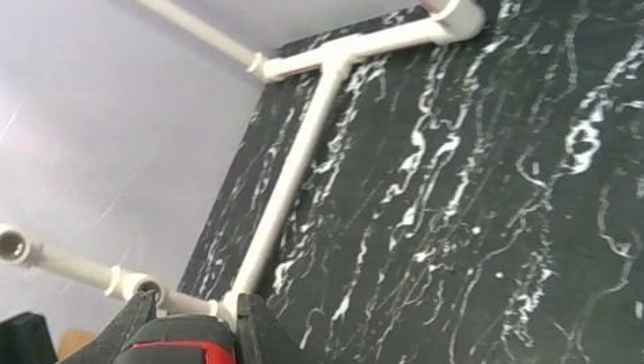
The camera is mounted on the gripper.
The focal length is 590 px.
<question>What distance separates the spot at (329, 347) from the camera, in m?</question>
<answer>roughly 0.573 meters</answer>
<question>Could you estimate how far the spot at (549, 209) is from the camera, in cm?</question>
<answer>roughly 46.4 centimeters</answer>
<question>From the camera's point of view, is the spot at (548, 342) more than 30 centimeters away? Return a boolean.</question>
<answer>true</answer>
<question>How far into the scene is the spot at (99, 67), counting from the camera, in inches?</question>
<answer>roughly 33.6 inches</answer>
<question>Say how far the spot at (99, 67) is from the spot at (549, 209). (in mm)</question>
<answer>roughly 660 millimeters</answer>
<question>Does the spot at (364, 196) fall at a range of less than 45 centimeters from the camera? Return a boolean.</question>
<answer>false</answer>
